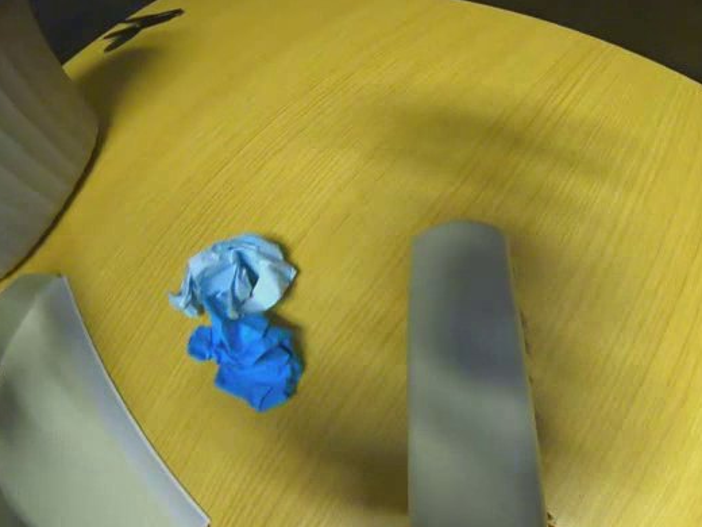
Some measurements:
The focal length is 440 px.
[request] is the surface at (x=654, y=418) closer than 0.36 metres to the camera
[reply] Yes.
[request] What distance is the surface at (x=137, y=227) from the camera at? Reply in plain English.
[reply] The camera sees the surface at (x=137, y=227) at a depth of 0.277 metres.
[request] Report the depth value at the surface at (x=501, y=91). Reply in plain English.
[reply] The distance between the lens and the surface at (x=501, y=91) is 0.255 metres.
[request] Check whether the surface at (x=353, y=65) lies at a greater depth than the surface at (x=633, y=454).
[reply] Yes.
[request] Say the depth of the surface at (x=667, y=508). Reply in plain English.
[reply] Seen from the camera, the surface at (x=667, y=508) lies at a depth of 0.127 metres.
